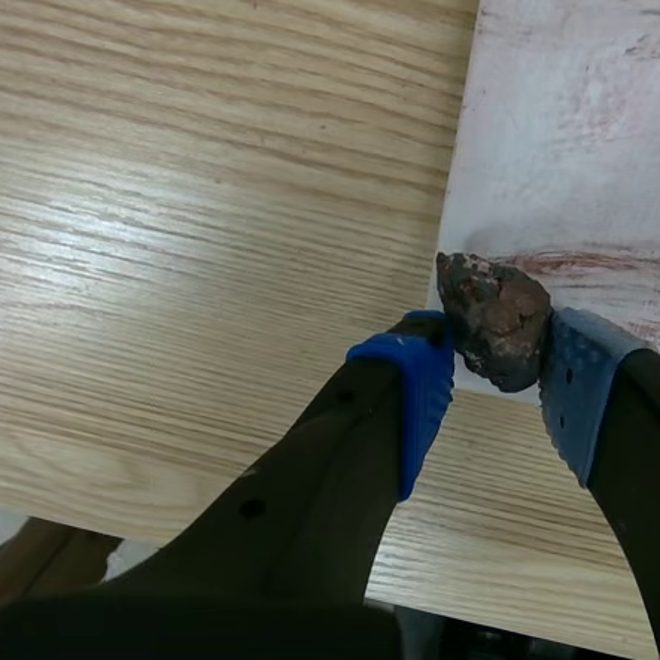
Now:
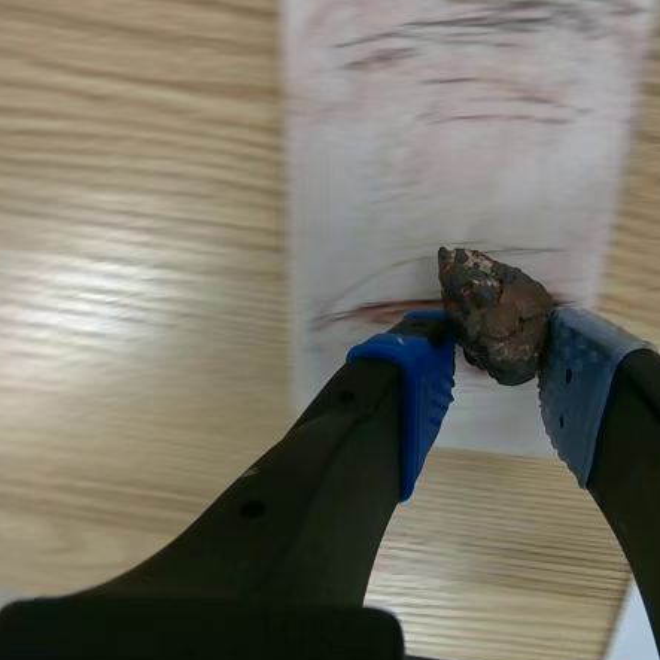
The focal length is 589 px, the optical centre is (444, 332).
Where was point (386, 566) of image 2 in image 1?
[468, 527]
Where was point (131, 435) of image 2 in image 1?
[219, 369]
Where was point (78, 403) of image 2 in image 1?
[166, 329]
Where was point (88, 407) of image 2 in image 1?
[177, 335]
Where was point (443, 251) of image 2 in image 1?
moved
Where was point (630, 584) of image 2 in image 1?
out of view
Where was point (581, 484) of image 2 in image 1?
on the gripper
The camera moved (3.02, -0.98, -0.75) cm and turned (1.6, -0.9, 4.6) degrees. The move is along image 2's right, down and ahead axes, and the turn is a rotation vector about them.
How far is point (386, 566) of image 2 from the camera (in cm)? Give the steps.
Same point in image 1: (468, 527)
Lens distortion: small
With the camera's turn undone = (468, 527) rotated by (-1.6, 0.9, -4.6) degrees = (494, 543)
Disparity in x = 494 − 386 = 108 px
Pixels from centre = 494 − 444 = 50 px
Depth = (focal length × move right − pixels from centre × move ahead) ÷ disparity = (589 × 3.02 − 50 × (-0.75)) ÷ 108 = (1778.78 − (-37.5)) ÷ 108 = 1816.28 ÷ 108 = 16.8 cm
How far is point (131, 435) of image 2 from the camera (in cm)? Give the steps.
Same point in image 1: (219, 369)
Lens distortion: small
With the camera's turn undone = (219, 369) rotated by (-1.6, 0.9, -4.6) degrees = (233, 403)
Disparity in x = 233 − 131 = 102 px
Pixels from centre = 233 − 444 = -211 px
Depth = (focal length × move right − pixels from centre × move ahead) ÷ disparity = (589 × 3.02 − (-211) × (-0.75)) ÷ 102 = (1778.78 − 158.25) ÷ 102 = 1620.53 ÷ 102 = 15.9 cm
